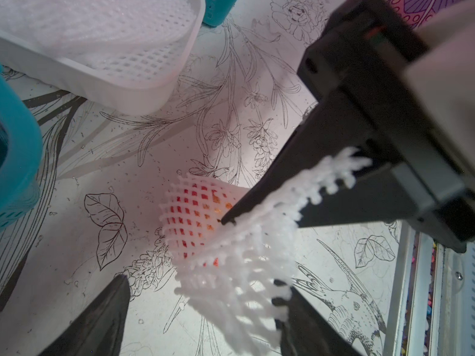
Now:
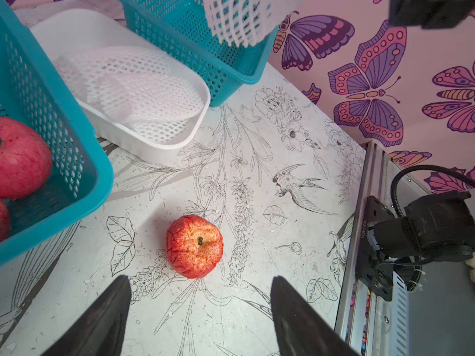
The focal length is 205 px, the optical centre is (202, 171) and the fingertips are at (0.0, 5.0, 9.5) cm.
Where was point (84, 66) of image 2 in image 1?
out of view
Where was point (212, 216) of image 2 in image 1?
[225, 176]
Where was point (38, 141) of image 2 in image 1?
out of view
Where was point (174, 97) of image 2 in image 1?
[145, 3]
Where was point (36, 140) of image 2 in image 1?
out of view
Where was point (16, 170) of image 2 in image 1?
out of view
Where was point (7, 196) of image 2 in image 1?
out of view
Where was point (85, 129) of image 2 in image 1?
out of view
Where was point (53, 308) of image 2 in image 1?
[28, 320]
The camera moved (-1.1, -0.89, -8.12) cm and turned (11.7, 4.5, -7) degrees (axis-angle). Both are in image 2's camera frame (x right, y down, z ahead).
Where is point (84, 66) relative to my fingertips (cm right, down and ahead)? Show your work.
In image 1: out of view, so can't triangulate
Depth by eye ≈ 23.9 cm
Right of the camera ≈ -13.8 cm
Down from the camera ≈ -11.6 cm
Offset = (right, down, depth) - fingertips = (-13.8, -11.6, 23.9) - (0.0, 5.0, 9.5) = (-13.8, -16.6, 14.4) cm
If I closed now, would that point be between the fingertips? no
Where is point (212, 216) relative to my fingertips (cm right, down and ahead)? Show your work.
In image 1: (225, 176)
Lens distortion: small
Corrected for the turn = (225, 176) rotated by (-11.7, -4.5, 7) degrees = (206, 220)
Parallax in x = 206 - 212 = -6 px, too small to triangulate
Depth by eye ≈ 31.3 cm
Right of the camera ≈ 1.6 cm
Down from the camera ≈ 6.4 cm
Offset = (right, down, depth) - fingertips = (1.6, 6.4, 31.3) - (0.0, 5.0, 9.5) = (1.6, 1.4, 21.8) cm
If I closed now, would that point be between the fingertips? no
